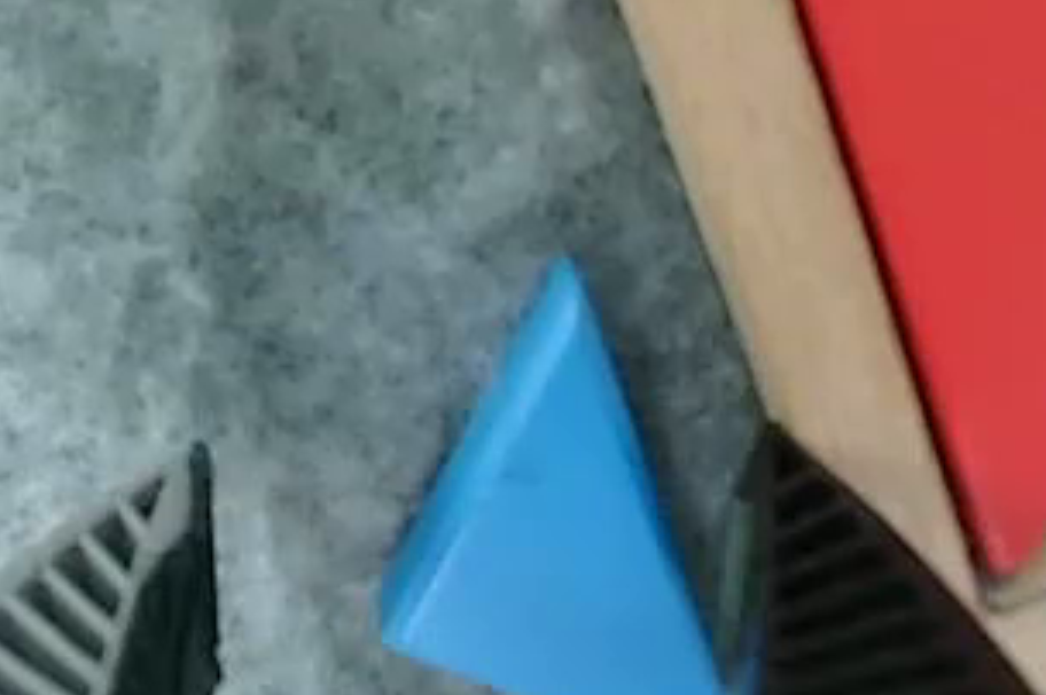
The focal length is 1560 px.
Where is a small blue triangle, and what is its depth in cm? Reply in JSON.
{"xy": [538, 583], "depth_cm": 12.9}
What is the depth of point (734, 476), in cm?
13.6
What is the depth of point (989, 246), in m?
0.120
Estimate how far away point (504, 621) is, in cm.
13.0
